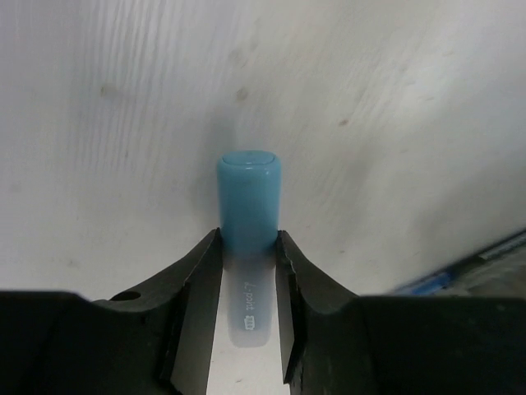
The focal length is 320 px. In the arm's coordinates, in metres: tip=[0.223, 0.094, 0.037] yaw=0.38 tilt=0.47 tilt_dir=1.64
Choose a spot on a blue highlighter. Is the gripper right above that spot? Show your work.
Blue highlighter: at (248, 197)
Spot straight below the gripper: (249, 238)
Offset right in the image ≈ -0.002 m
Offset up in the image ≈ 0.028 m
Image right, in the arm's axes = (cos(yaw), sin(yaw)) = (cos(0.38), sin(0.38)) = (0.929, 0.371)
Image up, in the arm's axes = (-sin(yaw), cos(yaw)) = (-0.371, 0.929)
Move = offset right × image right + offset up × image up = -0.002 × (0.929, 0.371) + 0.028 × (-0.371, 0.929) = (-0.012, 0.025) m
New position = tip + move = (0.223, 0.094) + (-0.012, 0.025) = (0.211, 0.119) m
Length of the move = √((-0.012)² + 0.025²) = 0.028 m
Lined up (within 0.02 m)? 0.028 ≥ 0.02, so no
